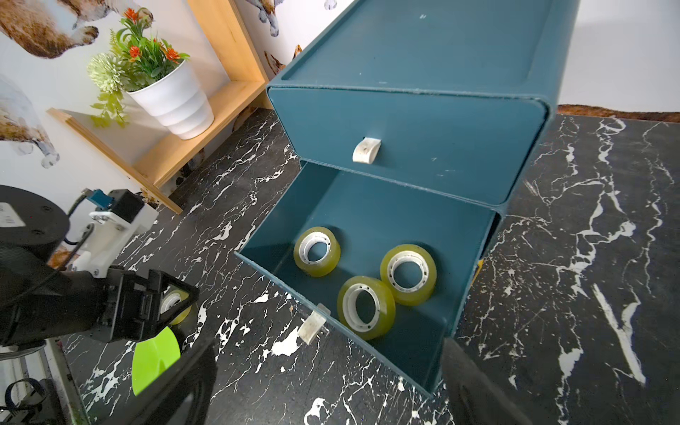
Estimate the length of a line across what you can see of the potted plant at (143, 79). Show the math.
Real size ~ 18.6 cm
Edges: (99, 99), (188, 61)
Size in pixels = sqrt((188 - 99)**2 + (99 - 61)**2) = 97 px
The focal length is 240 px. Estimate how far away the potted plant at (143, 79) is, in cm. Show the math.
Distance from the camera = focal length * real size / size in pixels = 240 * 18.6 / 97 = 46.0 cm
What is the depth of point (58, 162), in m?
0.462
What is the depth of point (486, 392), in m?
0.073
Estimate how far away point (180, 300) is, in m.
0.326
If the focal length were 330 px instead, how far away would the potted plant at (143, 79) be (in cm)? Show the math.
Distance from the camera = focal length * real size / size in pixels = 330 * 18.6 / 97 = 63.3 cm
